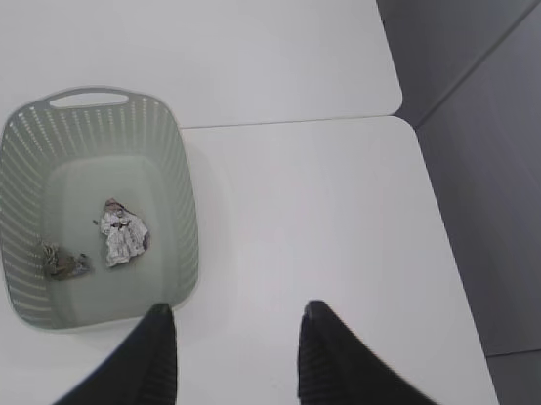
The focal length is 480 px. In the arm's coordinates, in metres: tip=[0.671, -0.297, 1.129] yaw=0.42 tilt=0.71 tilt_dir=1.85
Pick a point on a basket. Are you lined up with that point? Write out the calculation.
Basket: pixel (69, 158)
Spot straight below the gripper: (185, 342)
Gap right in the picture ~ -0.123 m
Gap up in the picture ~ 0.188 m
Picture right, in the arm's axes = (cos(yaw), sin(yaw)) = (cos(0.42), sin(0.42)) = (0.913, 0.408)
Picture up, in the arm's axes = (-sin(yaw), cos(yaw)) = (-0.408, 0.913)
Move = gap right * picture right + gap up * picture up = -0.123 * (0.913, 0.408) + 0.188 * (-0.408, 0.913) = (-0.189, 0.121) m
Target = tip + move = (0.671, -0.297) + (-0.189, 0.121) = (0.482, -0.176) m
Distance to move = sqrt((-0.189)**2 + 0.121**2) = 0.224 m
Lined up (within 0.02 m)? 0.224 >= 0.02, so no
